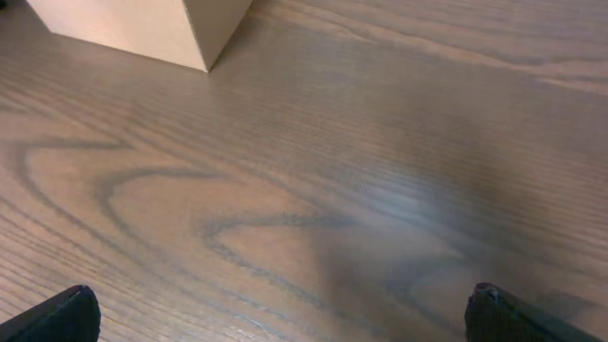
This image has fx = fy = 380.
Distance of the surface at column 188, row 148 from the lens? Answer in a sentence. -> I'd estimate 12.2 inches.
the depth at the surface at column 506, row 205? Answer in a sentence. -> It's about 11.2 inches away.
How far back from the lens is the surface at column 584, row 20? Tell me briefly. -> Close to 14.7 inches.
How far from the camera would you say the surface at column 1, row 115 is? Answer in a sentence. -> The surface at column 1, row 115 sits about 13.0 inches away.
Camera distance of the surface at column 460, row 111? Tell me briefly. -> Roughly 12.8 inches from the viewpoint.
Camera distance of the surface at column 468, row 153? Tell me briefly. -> Looks like 12.0 inches.
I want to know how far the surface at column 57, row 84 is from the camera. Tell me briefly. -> 13.7 inches or so.
